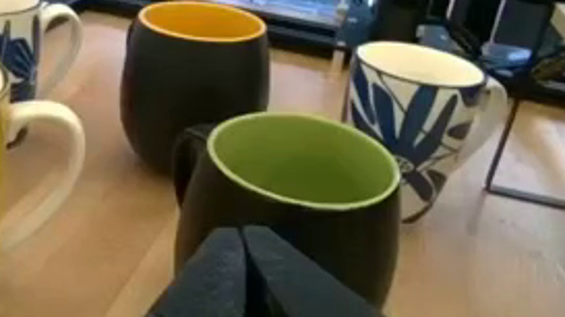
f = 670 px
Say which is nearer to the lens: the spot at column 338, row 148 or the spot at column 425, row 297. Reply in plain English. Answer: Going with the spot at column 338, row 148.
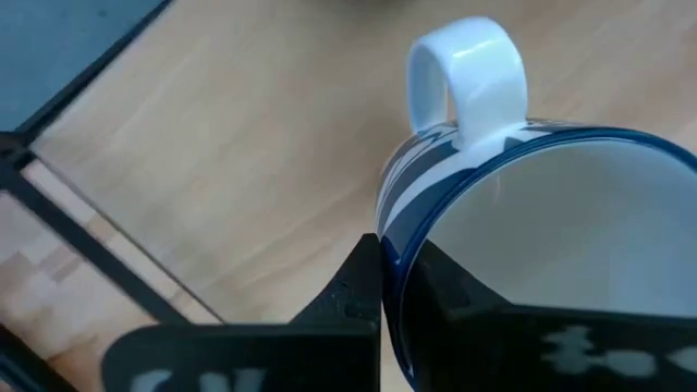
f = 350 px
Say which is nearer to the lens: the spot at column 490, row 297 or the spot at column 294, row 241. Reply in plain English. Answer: Going with the spot at column 490, row 297.
